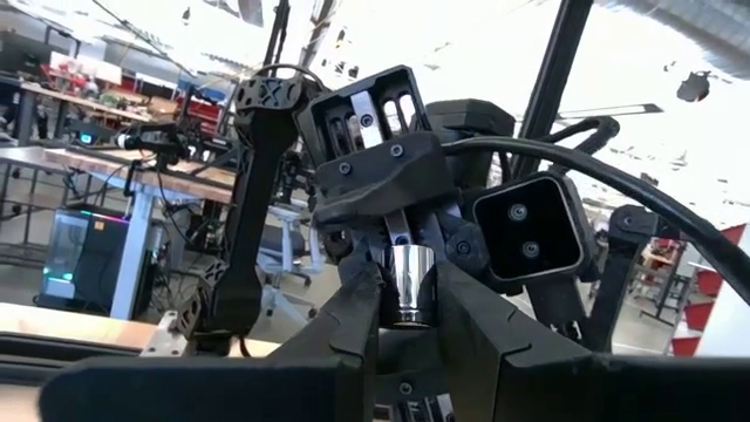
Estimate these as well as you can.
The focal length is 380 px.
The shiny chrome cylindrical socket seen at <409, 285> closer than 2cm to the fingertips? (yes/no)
yes

